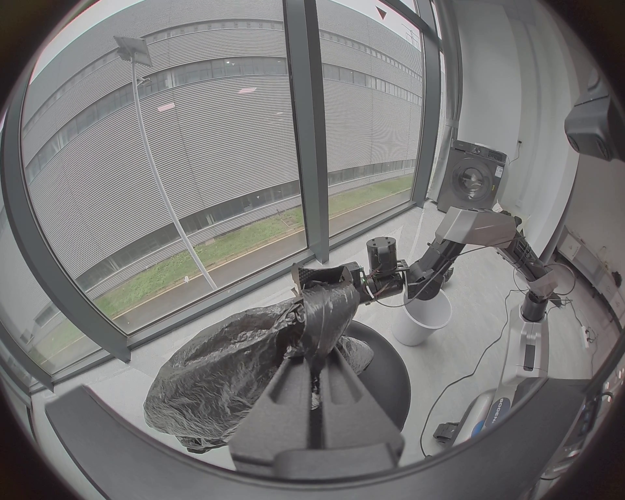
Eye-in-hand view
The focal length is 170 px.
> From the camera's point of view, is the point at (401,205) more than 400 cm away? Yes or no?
no
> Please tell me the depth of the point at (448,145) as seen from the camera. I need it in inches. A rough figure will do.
approximately 47 in
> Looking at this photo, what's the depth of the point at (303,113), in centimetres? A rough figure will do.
approximately 61 cm
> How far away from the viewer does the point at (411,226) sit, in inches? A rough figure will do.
approximately 54 in
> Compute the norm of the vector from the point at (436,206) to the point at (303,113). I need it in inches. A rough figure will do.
approximately 71 in
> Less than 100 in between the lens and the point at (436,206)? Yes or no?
yes
